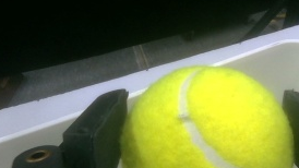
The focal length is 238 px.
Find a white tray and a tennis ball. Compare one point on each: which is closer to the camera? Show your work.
White tray: at (278, 60), depth ~ 16.0 cm
Tennis ball: at (207, 142), depth ~ 7.1 cm
Comparison: 7.1 < 16.0
Closer: tennis ball
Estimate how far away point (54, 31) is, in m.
1.028
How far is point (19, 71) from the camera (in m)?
1.126
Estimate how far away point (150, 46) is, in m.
1.456
